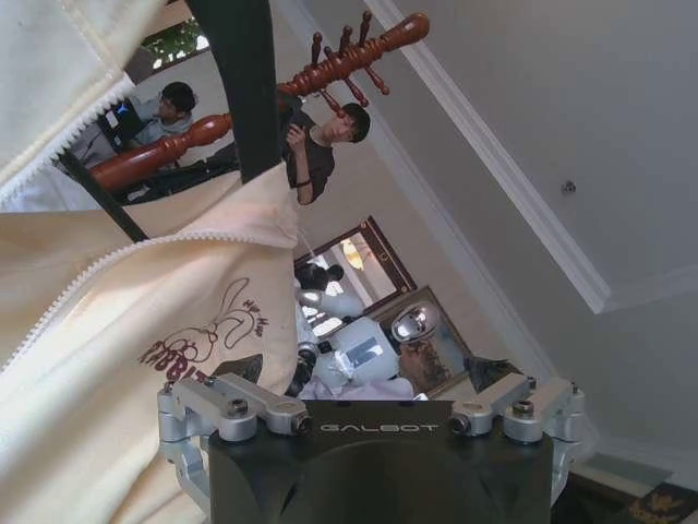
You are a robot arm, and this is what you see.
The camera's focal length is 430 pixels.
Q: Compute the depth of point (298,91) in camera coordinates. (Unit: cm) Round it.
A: 140 cm from the camera.
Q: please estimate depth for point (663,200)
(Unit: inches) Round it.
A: Roughly 79 in.
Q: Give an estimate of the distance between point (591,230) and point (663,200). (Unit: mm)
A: Just about 530 mm.
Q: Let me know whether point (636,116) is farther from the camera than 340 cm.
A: no
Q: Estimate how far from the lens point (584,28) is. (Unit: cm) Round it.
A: Around 193 cm.
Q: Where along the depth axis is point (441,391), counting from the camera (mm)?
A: It's about 3449 mm away.
